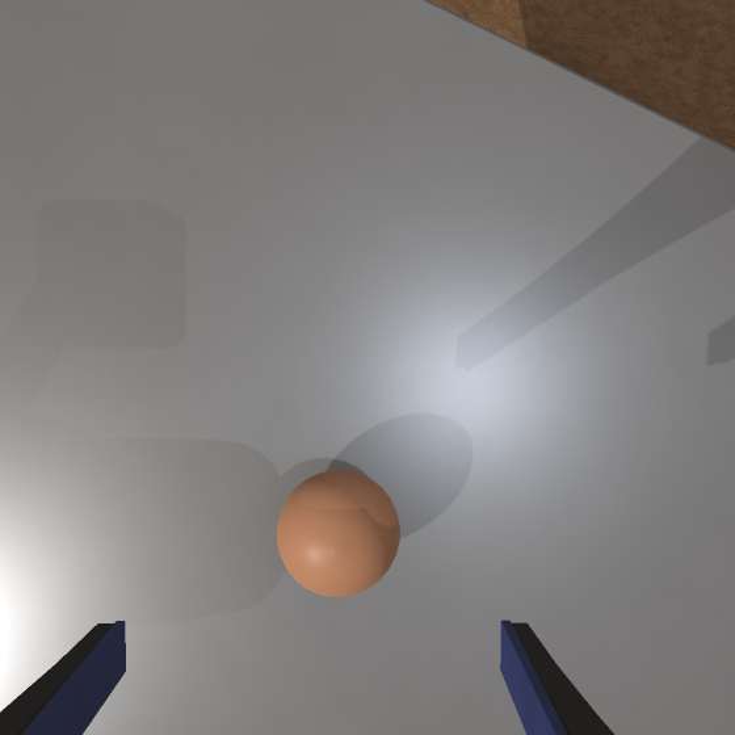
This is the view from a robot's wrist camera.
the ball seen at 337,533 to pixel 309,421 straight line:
1.9 inches
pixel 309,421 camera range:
8.8 inches
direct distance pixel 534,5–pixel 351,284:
26.9 inches
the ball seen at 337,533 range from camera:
7.3 inches
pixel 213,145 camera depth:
8.6 inches
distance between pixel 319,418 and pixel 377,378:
1.0 inches
